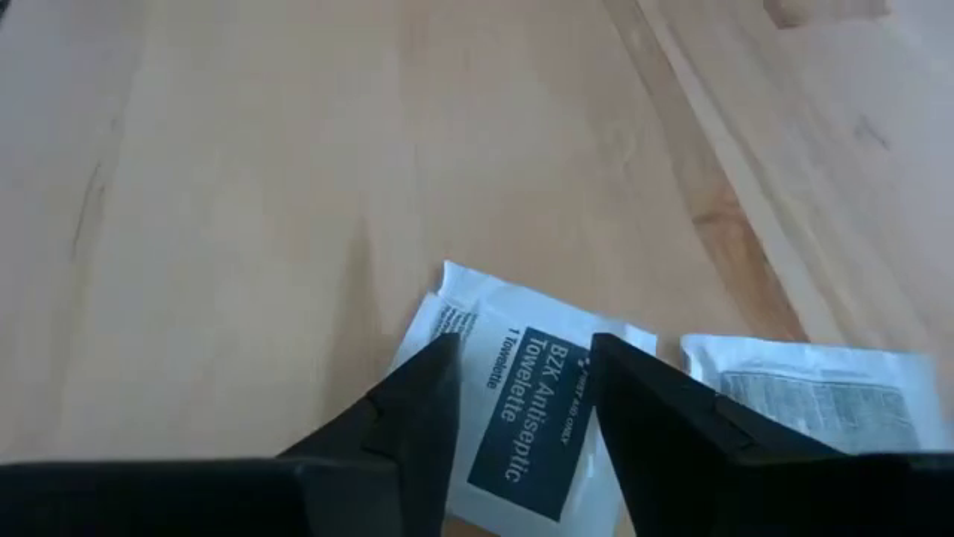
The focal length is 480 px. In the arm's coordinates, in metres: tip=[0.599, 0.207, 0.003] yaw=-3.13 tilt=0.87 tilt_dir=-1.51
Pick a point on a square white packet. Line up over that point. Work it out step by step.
Square white packet: pixel (853, 396)
Where the gripper would land: (532, 351)
Gap right in the picture ≈ 0.067 m
Gap up in the picture ≈ -0.012 m
Picture right, in the arm's axes = (cos(yaw), sin(yaw)) = (cos(-3.13), sin(-3.13)) = (-1.000, -0.012)
Picture up, in the arm's axes = (-sin(yaw), cos(yaw)) = (0.012, -1.000)
Move = gap right * picture right + gap up * picture up = 0.067 * (-1.000, -0.012) + (-0.012) * (0.012, -1.000) = (-0.067, 0.011) m
Goal = tip + move = (0.599, 0.207) + (-0.067, 0.011) = (0.532, 0.218) m
Distance to move = sqrt((-0.067)^2 + 0.011^2) = 0.068 m
Lined up to begin with (within 0.02 m)? 0.068 >= 0.02, so no
